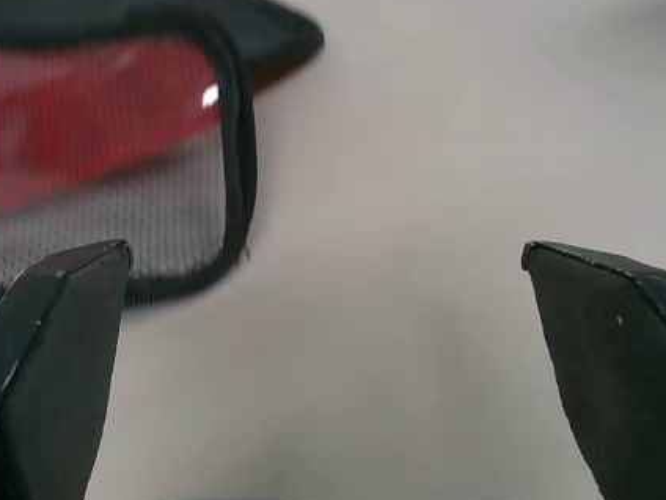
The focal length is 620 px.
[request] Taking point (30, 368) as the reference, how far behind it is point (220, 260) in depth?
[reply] Point (220, 260) sits 0.145 m further back.
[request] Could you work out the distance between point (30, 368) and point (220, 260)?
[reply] About 0.145 m, straight-line.
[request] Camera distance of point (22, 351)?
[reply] The depth is 0.062 m.
